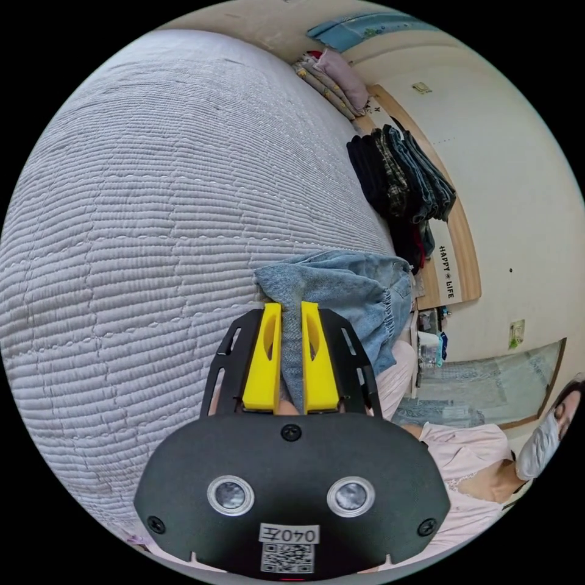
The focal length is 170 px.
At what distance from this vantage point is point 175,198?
0.389 ft

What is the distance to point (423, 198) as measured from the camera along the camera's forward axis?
484 millimetres

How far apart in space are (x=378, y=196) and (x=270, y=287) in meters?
0.652

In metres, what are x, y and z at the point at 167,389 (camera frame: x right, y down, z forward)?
(-0.095, 0.067, 0.095)

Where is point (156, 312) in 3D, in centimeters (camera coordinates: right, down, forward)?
(-10.3, 1.0, 10.1)

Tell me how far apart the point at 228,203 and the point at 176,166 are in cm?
7.4

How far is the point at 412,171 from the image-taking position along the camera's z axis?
477mm

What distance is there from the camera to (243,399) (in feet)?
0.199

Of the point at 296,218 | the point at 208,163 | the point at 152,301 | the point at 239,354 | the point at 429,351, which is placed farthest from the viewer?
the point at 429,351

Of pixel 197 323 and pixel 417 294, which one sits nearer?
pixel 197 323

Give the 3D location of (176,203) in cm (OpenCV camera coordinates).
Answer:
(-10.9, -8.6, 11.9)

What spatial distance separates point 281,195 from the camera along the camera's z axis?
22.6cm

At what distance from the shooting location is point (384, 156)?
0.509 meters

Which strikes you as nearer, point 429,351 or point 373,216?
point 373,216

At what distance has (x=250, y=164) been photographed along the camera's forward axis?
0.190 m

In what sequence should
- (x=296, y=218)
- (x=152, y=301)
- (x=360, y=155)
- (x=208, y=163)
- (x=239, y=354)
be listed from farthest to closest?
(x=360, y=155) > (x=296, y=218) > (x=208, y=163) > (x=152, y=301) > (x=239, y=354)

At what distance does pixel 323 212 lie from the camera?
30.4cm

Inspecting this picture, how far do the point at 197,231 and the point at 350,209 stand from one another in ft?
1.365

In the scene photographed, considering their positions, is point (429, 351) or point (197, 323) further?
point (429, 351)

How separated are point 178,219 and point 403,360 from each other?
68.7cm

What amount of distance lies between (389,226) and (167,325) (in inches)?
40.01

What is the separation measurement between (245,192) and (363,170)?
25.07 inches

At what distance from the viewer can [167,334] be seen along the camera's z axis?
0.105 metres
